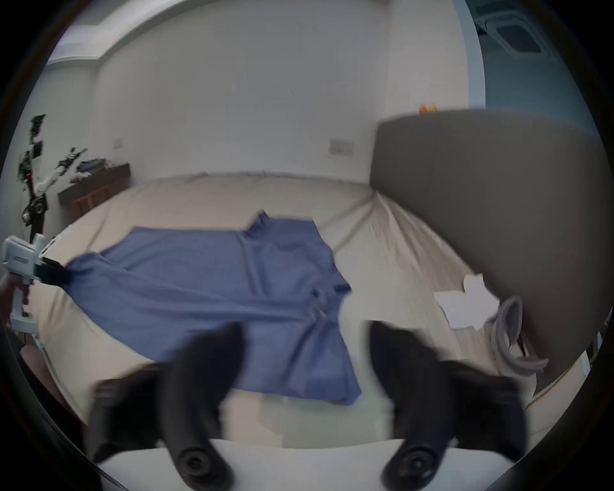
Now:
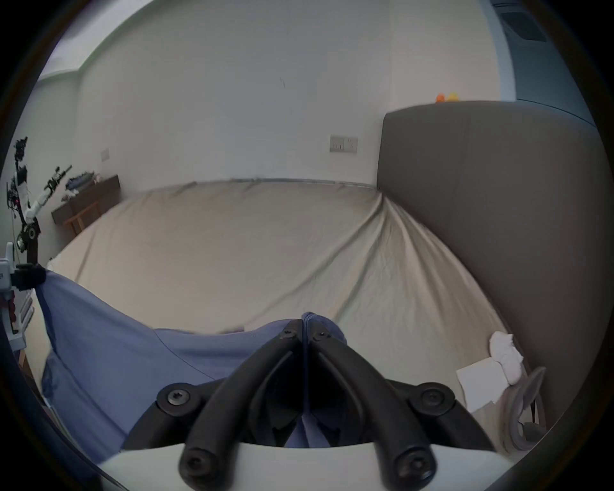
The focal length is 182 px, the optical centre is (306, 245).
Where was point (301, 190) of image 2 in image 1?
[303, 183]
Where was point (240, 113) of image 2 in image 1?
[252, 114]
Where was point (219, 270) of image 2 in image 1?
[237, 225]
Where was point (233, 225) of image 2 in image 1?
[246, 201]
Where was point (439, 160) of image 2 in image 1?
[419, 155]
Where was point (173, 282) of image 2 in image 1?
[196, 233]
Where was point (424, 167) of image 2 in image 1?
[407, 162]
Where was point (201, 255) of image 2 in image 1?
[220, 217]
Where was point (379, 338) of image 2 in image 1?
[365, 267]
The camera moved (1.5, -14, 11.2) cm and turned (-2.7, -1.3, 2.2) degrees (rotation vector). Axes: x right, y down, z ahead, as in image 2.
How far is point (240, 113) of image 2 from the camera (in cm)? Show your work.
Match in image 1: (252, 114)
Lens distortion: too large to triangulate
Estimated depth ~ 89.6 cm
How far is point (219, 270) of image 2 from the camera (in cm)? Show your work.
Match in image 1: (237, 225)
Lens distortion: too large to triangulate
Estimated depth ~ 41.5 cm
